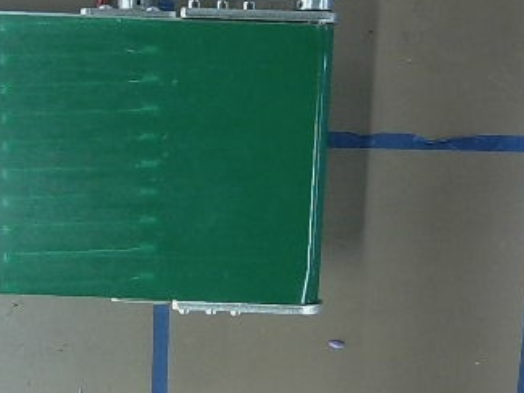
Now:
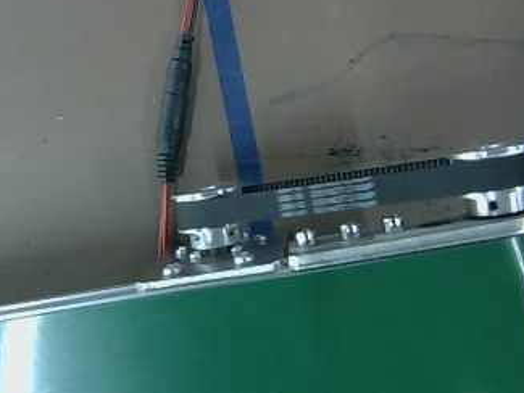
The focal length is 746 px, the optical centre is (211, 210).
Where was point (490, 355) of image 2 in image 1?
[288, 95]
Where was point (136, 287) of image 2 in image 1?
[80, 12]
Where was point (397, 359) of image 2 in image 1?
[233, 88]
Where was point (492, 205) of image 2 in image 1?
[308, 3]
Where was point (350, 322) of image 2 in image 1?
[210, 58]
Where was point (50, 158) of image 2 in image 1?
out of view
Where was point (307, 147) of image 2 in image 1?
out of view
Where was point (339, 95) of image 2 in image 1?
out of view
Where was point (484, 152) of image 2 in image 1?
out of view
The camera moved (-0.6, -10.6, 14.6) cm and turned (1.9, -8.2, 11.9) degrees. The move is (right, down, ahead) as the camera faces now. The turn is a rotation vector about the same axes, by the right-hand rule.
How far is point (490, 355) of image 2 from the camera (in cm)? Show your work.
Same point in image 1: (288, 95)
Lens distortion: small
With the camera's turn undone = (288, 95) rotated by (-1.9, 8.2, -11.9) degrees = (373, 93)
Parallax in y = 93 - 355 = -262 px
Pixels from centre = 93 - 210 = -117 px
Depth = (focal length * move down - pixels from centre * move ahead) / parallax = (746 * (-10.6) - (-117) * 14.6) / (-262) = (-7907.6 - (-1708.2)) / (-262) = -6199.4 / (-262) = 23.7 cm
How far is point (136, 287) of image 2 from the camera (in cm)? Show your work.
Same point in image 1: (80, 12)
Lens distortion: small
With the camera's turn undone = (80, 12) rotated by (-1.9, 8.2, -11.9) degrees = (154, 61)
Parallax in y = 61 - 287 = -226 px
Pixels from centre = 61 - 210 = -149 px
Depth = (focal length * move down - pixels from centre * move ahead) / parallax = (746 * (-10.6) - (-149) * 14.6) / (-226) = (-7907.6 - (-2175.4)) / (-226) = -5732.2 / (-226) = 25.4 cm
